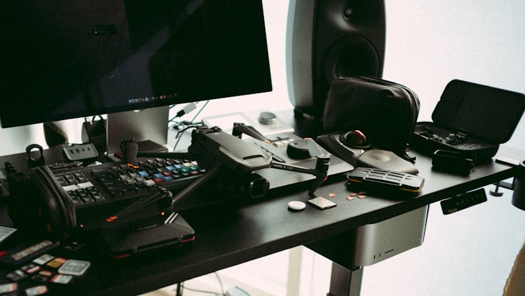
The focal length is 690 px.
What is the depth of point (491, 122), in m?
1.563
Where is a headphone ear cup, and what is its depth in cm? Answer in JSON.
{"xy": [52, 202], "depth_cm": 113.5}
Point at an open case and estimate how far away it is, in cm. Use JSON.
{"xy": [470, 120], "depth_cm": 160.5}
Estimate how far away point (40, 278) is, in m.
1.118
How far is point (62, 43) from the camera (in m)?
1.349
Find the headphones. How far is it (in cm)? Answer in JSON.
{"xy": [40, 202], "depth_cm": 116.4}
